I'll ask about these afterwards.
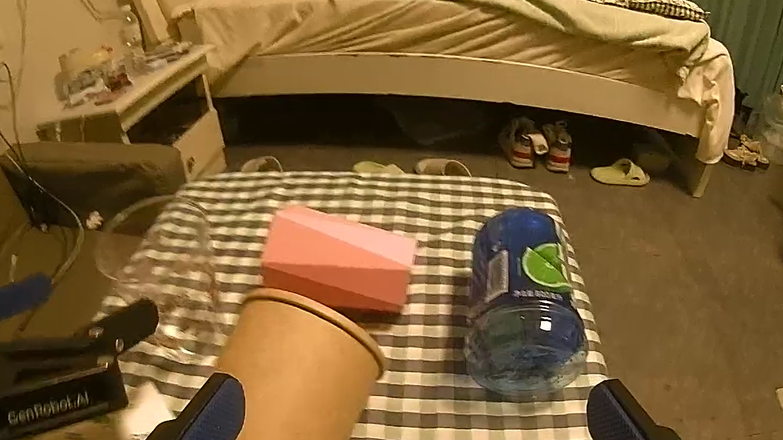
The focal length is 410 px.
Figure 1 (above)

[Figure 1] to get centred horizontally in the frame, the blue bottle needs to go left.
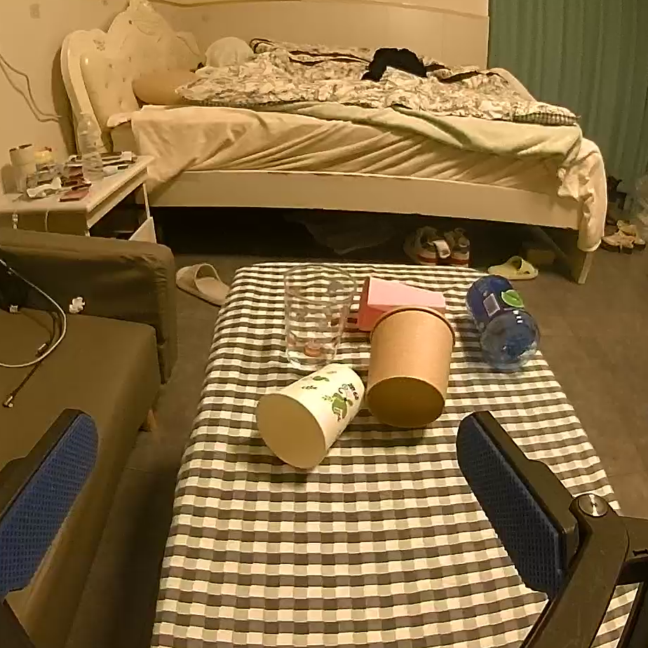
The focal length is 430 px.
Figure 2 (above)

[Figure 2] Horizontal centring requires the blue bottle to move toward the left.
